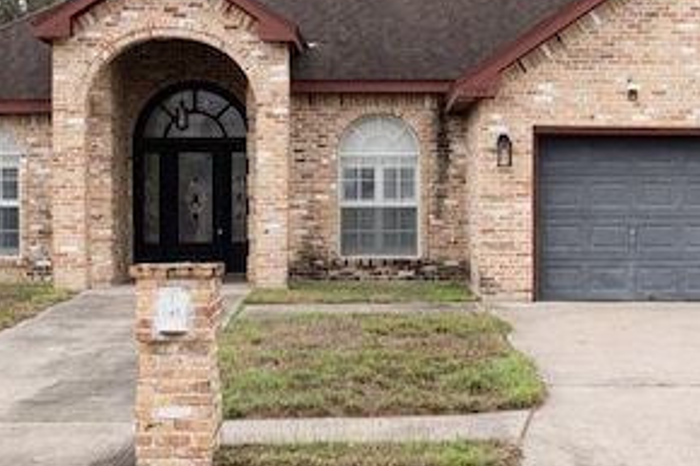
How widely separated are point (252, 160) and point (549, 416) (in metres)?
9.73

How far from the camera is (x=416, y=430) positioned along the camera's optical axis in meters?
7.65

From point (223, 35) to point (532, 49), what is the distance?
15.1 feet

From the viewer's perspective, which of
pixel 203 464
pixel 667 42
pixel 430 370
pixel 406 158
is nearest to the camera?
pixel 203 464

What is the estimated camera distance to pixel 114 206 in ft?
58.3

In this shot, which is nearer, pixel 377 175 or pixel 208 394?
pixel 208 394

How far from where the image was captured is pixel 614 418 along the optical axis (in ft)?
26.6

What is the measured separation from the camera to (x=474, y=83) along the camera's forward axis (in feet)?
49.8

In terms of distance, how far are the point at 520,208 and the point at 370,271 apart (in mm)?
3638

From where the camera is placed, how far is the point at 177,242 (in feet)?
64.3

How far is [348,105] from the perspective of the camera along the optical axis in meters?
17.9

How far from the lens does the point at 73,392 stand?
9.50 m

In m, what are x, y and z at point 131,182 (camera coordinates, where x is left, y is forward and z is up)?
(3.61, 19.05, 0.86)

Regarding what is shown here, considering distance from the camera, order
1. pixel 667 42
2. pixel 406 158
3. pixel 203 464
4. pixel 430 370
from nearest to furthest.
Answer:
pixel 203 464, pixel 430 370, pixel 667 42, pixel 406 158

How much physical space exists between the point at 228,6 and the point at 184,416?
1074cm

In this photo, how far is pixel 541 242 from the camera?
51.0 ft

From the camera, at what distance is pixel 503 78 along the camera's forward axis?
50.0ft

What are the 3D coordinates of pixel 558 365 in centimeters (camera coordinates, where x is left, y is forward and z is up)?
(-192, 1033, -122)

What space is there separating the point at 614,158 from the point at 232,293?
581 cm

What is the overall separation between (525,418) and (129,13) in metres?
10.7

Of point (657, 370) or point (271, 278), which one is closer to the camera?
point (657, 370)

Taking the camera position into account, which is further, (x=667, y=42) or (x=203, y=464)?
(x=667, y=42)

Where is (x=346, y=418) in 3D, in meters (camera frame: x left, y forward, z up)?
(0.02, 8.12, -1.31)
